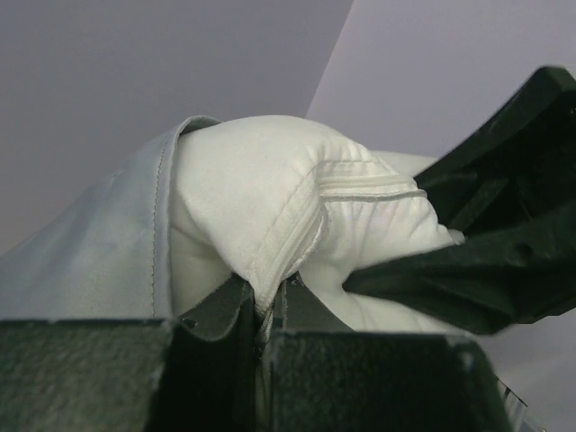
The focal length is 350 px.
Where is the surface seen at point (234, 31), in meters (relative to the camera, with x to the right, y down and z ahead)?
(-0.088, -0.314, 0.587)

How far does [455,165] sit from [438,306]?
0.068 m

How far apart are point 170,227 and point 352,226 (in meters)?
0.074

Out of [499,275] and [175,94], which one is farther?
[175,94]

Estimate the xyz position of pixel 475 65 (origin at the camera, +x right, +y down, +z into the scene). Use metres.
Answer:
(0.332, -0.269, 0.612)

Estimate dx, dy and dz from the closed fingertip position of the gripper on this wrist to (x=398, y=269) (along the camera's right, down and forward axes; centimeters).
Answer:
(5.5, 0.5, 0.6)

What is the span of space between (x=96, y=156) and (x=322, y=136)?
1.790 feet

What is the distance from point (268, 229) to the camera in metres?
0.120

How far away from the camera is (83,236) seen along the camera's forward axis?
0.503 ft

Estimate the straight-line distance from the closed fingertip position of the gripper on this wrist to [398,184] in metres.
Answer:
0.064

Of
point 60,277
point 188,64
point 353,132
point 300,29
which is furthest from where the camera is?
point 353,132

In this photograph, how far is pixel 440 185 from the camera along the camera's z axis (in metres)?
0.170

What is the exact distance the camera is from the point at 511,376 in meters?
0.743

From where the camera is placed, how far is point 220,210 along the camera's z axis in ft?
0.422

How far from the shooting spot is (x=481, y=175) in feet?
0.555

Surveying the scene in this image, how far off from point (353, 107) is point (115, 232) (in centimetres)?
74.4

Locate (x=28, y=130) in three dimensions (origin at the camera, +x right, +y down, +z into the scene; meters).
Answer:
(-0.353, -0.119, 0.476)

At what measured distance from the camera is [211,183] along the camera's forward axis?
0.437ft

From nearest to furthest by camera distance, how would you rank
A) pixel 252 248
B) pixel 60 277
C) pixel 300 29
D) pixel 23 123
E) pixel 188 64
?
pixel 252 248 < pixel 60 277 < pixel 23 123 < pixel 188 64 < pixel 300 29

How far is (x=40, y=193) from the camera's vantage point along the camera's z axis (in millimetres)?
554

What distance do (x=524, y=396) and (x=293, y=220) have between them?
0.880 metres

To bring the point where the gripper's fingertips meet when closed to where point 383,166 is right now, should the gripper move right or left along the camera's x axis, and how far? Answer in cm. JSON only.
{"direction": "right", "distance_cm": 4.8}

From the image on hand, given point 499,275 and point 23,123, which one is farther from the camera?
point 23,123

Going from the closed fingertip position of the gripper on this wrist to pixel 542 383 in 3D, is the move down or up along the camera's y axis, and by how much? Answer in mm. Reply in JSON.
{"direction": "down", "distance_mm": 317}

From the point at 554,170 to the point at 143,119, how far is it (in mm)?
582

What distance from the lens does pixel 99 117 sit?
53.2cm

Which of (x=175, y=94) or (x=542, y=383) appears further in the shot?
(x=542, y=383)
